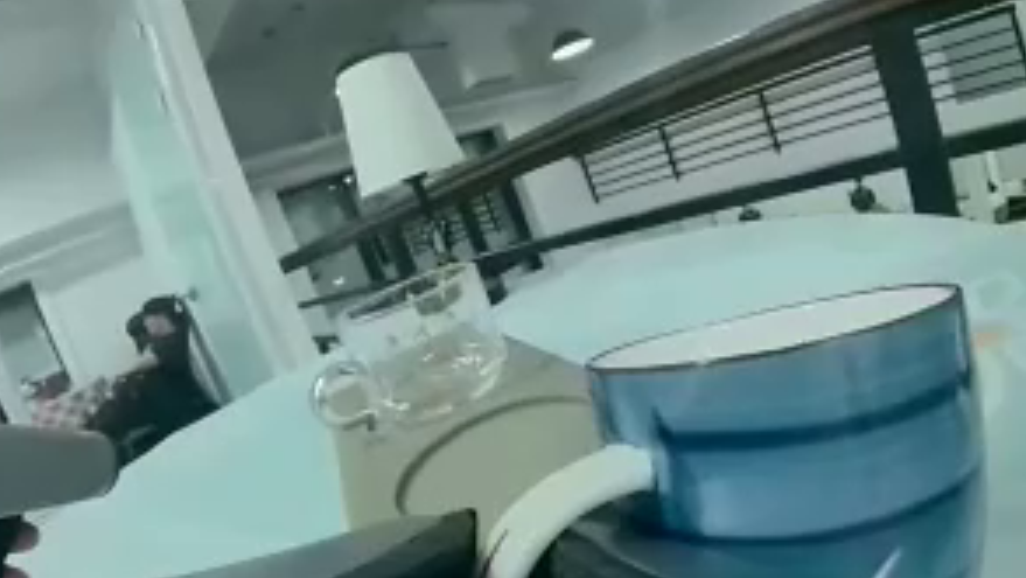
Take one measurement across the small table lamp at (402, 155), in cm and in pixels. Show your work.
Real size ≈ 21.7 cm
Opposite edges: (357, 65), (429, 209)
Apparent size = √((429 − 357)² + (209 − 65)²) = 161 px
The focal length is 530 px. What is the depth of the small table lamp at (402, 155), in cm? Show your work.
Distance = focal length × real size / apparent size = 530 × 21.7 / 161 = 71.4 cm
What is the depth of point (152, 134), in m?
1.98
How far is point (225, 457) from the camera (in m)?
0.49
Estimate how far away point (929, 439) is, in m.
0.07
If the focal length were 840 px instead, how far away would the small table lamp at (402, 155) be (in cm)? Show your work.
Distance = focal length × real size / apparent size = 840 × 21.7 / 161 = 113.2 cm
